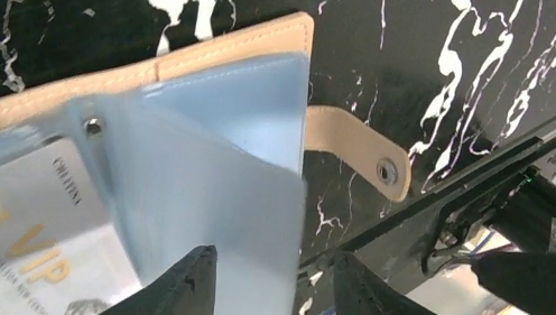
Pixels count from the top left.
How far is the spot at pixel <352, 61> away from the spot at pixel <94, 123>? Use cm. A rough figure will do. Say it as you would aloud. Eleven centimetres.
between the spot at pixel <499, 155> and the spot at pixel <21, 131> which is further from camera The spot at pixel <499, 155>.
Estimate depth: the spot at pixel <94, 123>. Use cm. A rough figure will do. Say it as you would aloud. Thirteen centimetres.
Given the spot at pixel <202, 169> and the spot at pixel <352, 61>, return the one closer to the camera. The spot at pixel <202, 169>.
